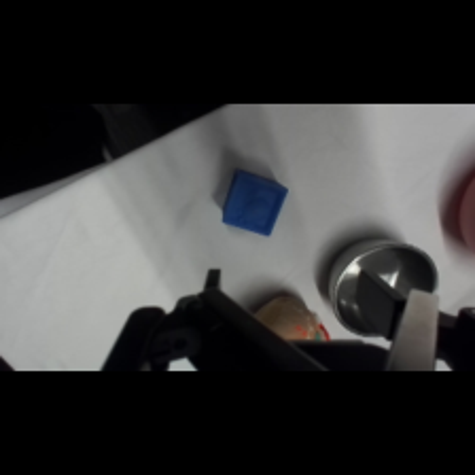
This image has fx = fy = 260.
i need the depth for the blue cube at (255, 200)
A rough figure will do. About 11 in
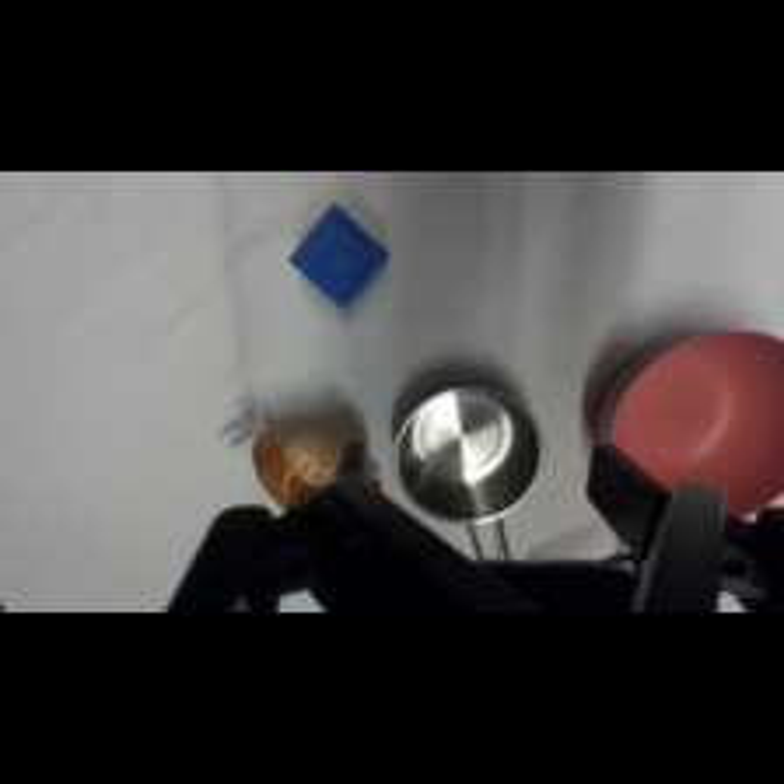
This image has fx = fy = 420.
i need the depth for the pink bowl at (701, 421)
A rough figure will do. About 16 in
